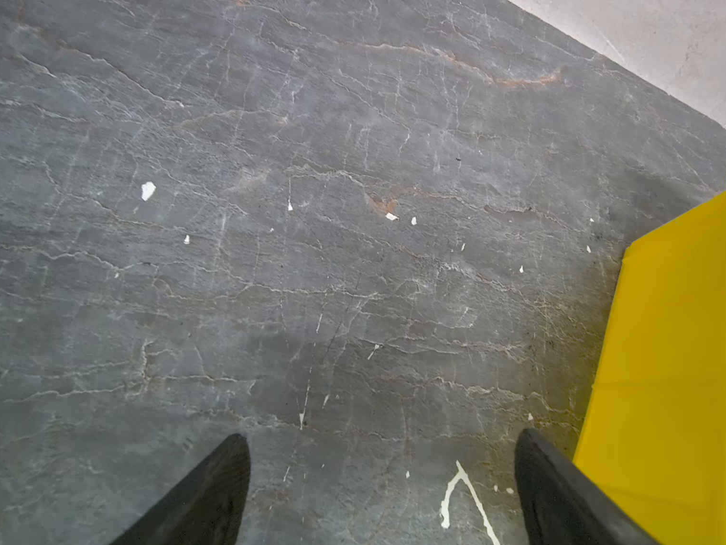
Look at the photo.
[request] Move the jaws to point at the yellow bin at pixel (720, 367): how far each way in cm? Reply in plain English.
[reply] 12.0 centimetres to the right and 0.9 centimetres up in the tool frame.
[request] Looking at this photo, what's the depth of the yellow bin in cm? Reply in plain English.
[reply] 11.4 centimetres.
